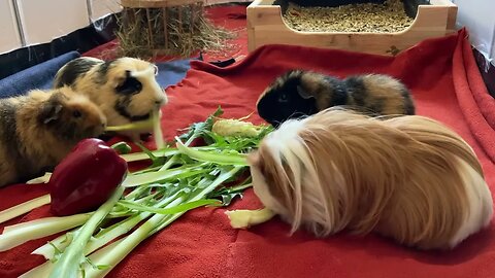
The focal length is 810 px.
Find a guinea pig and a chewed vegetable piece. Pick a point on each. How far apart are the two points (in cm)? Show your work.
Guinea pig: at (373, 177), depth ~ 79.1 cm
Chewed vegetable piece: at (249, 217), depth ~ 85.4 cm
Gap across the image ~ 12.9 cm
Depth gap = 85.4 - 79.1 = 6.3 cm
Total distance = sqrt(gap across the image**2 + depth gap**2) = sqrt(12.9**2 + 6.3**2) = 14.4 cm
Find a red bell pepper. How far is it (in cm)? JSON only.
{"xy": [86, 177], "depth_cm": 85.9}
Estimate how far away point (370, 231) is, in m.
0.817
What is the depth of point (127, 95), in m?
1.090
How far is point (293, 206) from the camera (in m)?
0.821
